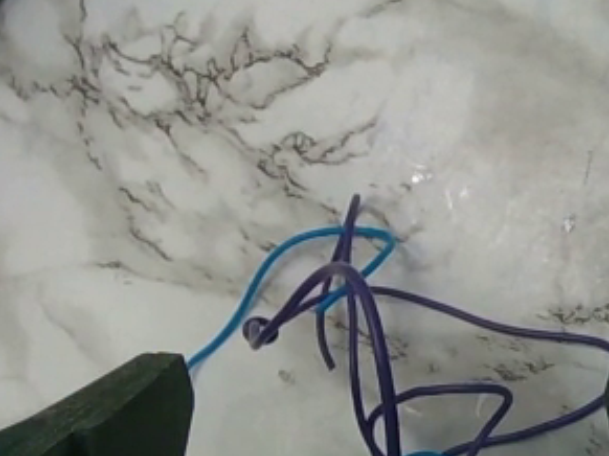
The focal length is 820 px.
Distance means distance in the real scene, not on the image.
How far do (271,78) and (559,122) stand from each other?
8.4 cm

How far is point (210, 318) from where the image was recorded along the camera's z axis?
0.744 feet

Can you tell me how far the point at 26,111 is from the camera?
276 mm

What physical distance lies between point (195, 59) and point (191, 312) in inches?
2.95

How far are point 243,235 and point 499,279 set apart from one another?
73 mm

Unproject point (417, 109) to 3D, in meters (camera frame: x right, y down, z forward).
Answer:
(0.029, -0.031, 0.213)

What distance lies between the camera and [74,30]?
0.902 ft

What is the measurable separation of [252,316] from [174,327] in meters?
0.024

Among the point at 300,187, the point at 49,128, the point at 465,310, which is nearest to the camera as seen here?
the point at 465,310

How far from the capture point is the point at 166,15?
259mm

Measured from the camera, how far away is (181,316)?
0.231 metres

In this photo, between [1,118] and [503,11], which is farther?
[1,118]

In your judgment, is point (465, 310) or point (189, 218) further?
point (189, 218)

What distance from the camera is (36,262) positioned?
0.852 ft

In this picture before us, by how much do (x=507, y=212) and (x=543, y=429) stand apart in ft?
0.172

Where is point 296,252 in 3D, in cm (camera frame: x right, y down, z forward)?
(-0.2, 0.6, 21.9)

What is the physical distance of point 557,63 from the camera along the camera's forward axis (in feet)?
0.649

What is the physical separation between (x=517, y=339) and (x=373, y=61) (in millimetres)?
85

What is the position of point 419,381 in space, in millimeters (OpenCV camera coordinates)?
(28, 37, 195)

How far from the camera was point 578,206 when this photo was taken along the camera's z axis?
0.187 metres

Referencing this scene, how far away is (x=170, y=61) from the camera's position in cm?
25.4

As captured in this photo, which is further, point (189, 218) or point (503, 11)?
point (189, 218)

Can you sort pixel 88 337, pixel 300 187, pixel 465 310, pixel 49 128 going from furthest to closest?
1. pixel 49 128
2. pixel 88 337
3. pixel 300 187
4. pixel 465 310
